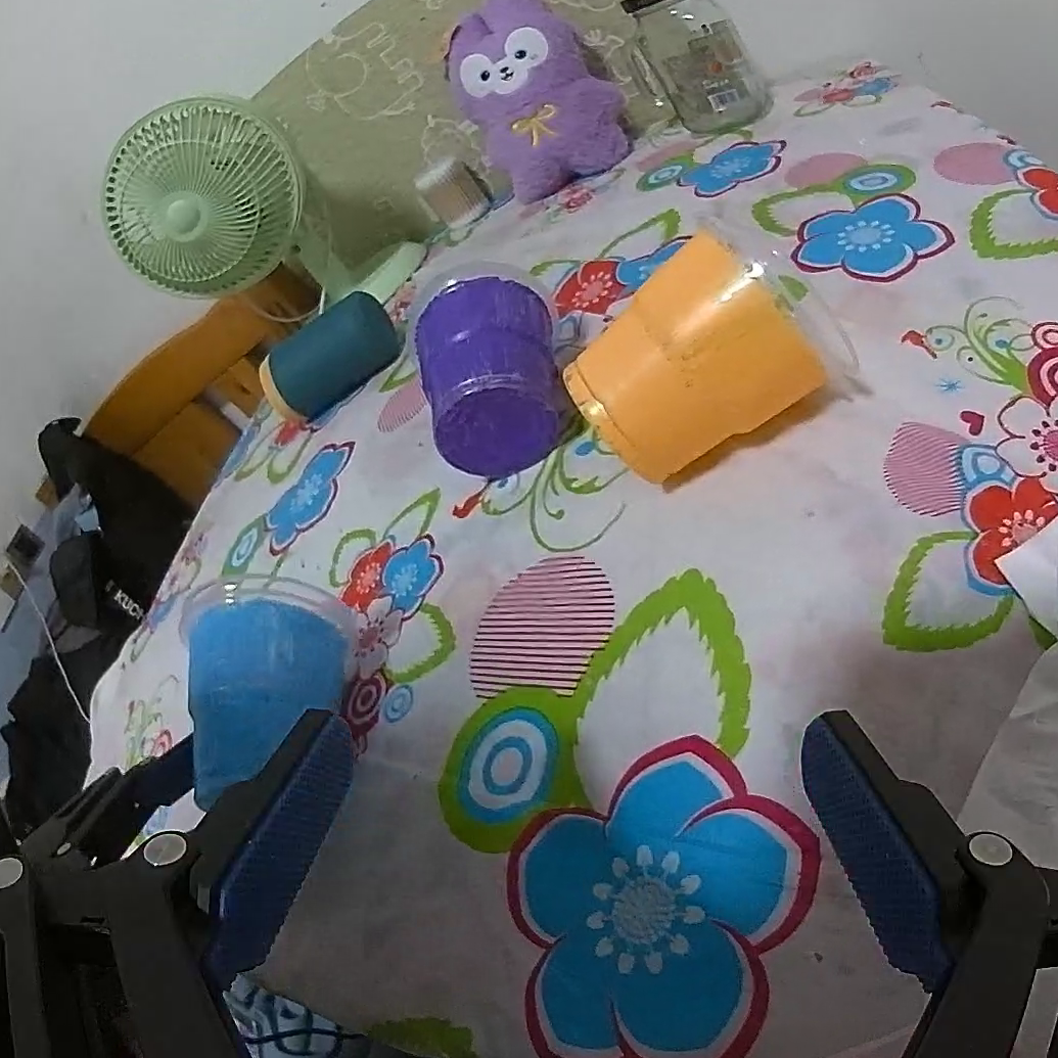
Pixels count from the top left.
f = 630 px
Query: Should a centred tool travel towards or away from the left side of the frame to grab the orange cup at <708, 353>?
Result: away from
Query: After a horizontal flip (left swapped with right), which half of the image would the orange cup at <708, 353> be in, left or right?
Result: left
